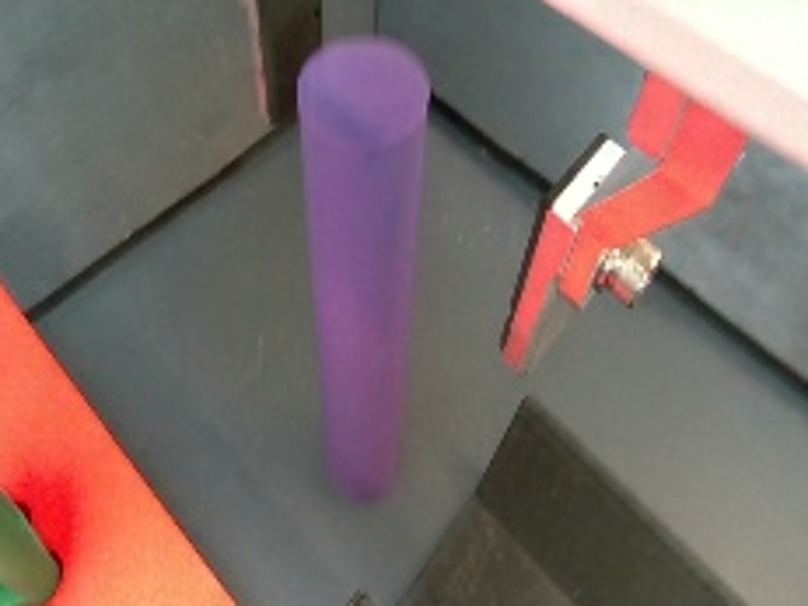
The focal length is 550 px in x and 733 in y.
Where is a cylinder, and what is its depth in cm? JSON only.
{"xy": [362, 99], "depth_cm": 13.1}
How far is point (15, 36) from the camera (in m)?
0.273
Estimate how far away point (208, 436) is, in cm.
25.6
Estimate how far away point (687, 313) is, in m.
0.293
